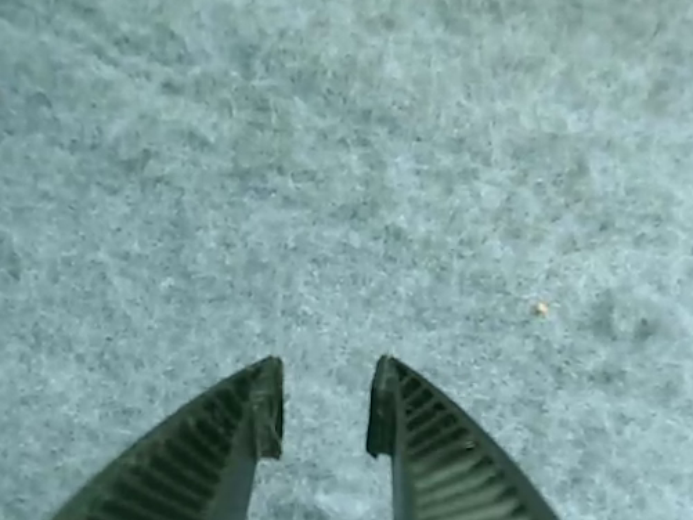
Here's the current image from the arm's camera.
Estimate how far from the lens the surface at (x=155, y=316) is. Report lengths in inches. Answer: About 6.1 inches from the camera.
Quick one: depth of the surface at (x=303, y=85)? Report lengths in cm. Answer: It's about 16.4 centimetres away.
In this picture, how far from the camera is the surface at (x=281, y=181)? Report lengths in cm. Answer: Its depth is about 16.2 centimetres.
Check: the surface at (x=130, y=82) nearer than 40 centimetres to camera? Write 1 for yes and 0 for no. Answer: 1
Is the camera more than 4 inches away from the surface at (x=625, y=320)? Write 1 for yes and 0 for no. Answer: 1
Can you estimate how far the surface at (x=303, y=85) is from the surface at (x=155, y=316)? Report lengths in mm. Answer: Close to 71 millimetres.
